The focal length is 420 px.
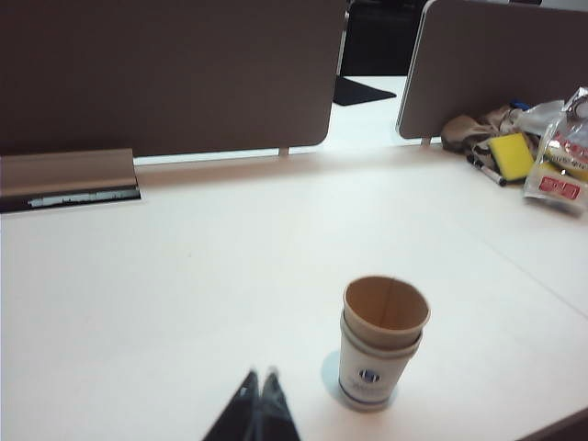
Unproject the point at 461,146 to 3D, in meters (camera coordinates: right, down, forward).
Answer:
(0.399, -0.188, 1.045)

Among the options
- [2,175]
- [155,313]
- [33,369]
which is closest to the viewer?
[33,369]

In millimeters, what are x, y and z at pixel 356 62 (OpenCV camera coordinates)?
(319, -920, 2422)

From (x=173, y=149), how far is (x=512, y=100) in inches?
33.62

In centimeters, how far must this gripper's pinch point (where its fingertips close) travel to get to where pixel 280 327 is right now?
40.8

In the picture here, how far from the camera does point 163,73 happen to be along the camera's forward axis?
74.2 cm

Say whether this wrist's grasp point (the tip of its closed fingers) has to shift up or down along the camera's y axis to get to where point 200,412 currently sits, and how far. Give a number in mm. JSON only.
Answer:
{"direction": "down", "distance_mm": 141}

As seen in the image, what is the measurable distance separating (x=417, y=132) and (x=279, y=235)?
1.875ft

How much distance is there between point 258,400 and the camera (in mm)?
407

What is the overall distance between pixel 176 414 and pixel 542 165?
2.634 feet

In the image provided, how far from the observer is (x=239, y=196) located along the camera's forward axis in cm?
75.9

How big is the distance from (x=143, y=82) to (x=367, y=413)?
0.641 metres

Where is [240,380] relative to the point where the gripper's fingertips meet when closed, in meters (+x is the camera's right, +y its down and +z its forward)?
(-0.053, 0.124, 0.331)

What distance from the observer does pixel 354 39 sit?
236.4cm

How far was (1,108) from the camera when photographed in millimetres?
668

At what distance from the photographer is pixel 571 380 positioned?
18.34 inches

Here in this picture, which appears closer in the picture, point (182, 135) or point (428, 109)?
point (182, 135)

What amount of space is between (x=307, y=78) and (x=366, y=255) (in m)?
0.419

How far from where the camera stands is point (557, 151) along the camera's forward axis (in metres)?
0.840

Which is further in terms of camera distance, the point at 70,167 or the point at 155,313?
the point at 70,167

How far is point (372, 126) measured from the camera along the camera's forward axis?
118.3 centimetres

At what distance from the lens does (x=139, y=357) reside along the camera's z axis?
43.8cm

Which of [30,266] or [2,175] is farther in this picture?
[2,175]

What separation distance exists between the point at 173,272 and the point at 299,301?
17.6 centimetres

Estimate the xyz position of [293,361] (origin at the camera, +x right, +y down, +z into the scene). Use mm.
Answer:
(-9, 151, 452)

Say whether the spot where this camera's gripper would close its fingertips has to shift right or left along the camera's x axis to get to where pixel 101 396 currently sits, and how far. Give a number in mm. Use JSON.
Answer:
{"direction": "left", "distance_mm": 180}

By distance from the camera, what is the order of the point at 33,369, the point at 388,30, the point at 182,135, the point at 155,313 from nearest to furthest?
the point at 33,369 → the point at 155,313 → the point at 182,135 → the point at 388,30
